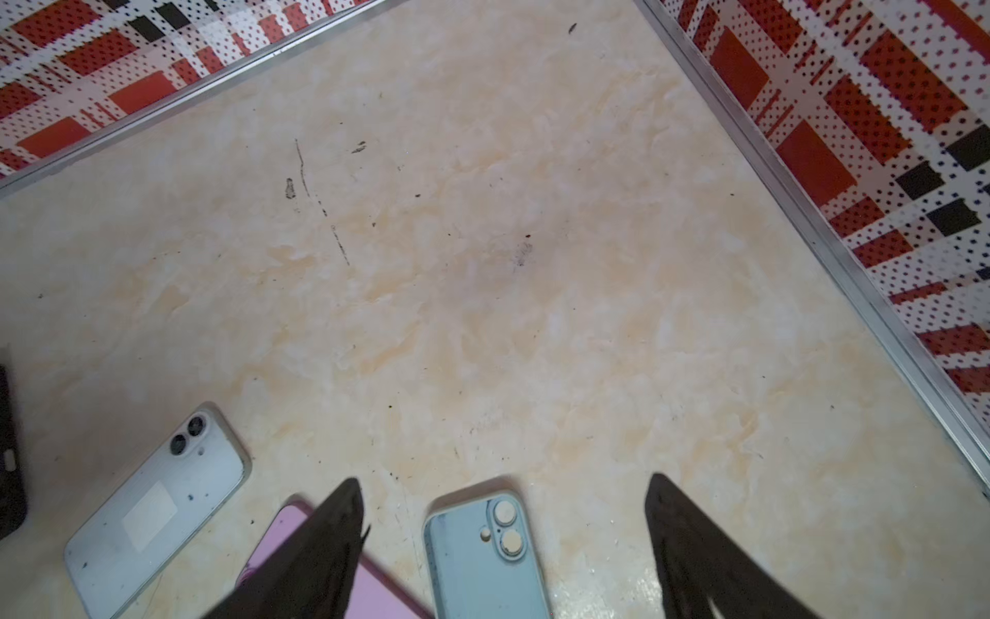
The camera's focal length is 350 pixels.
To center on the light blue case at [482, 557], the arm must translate left.
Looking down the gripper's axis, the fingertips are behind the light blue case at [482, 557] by 7.7 cm.
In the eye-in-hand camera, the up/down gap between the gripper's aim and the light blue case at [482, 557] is 16.6 cm down.
